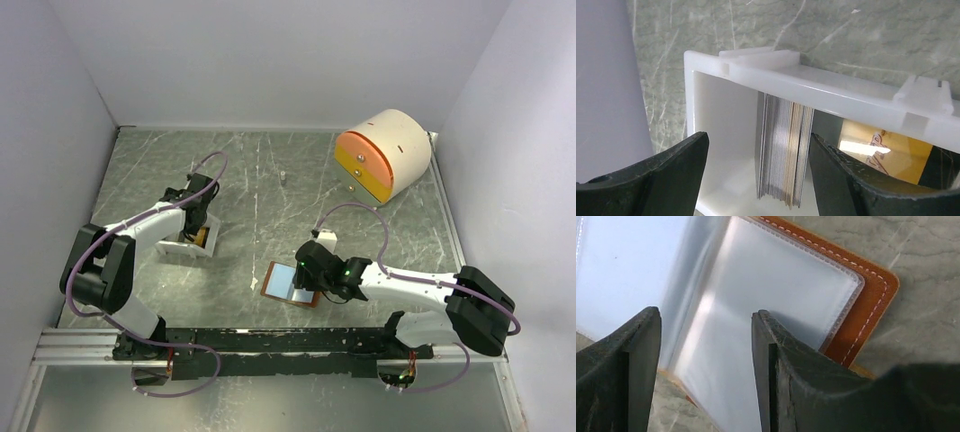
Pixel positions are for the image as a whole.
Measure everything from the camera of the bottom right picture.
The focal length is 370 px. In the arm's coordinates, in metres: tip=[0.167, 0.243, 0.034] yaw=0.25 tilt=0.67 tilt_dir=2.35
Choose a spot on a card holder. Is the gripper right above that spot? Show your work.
Card holder: pixel (629, 246)
Where the gripper would land: (728, 298)
Offset right in the picture ≈ -0.049 m
Offset up in the picture ≈ 0.020 m
Picture right, in the arm's axes = (cos(yaw), sin(yaw)) = (cos(0.25), sin(0.25)) = (0.969, 0.247)
Picture up, in the arm's axes = (-sin(yaw), cos(yaw)) = (-0.247, 0.969)
Move = offset right × picture right + offset up × picture up = -0.049 × (0.969, 0.247) + 0.020 × (-0.247, 0.969) = (-0.052, 0.007) m
New position = tip + move = (0.167, 0.243) + (-0.052, 0.007) = (0.115, 0.250) m
Distance to move = √((-0.052)² + 0.007²) = 0.052 m
Lined up (within 0.02 m)? 0.052 ≥ 0.02, so no
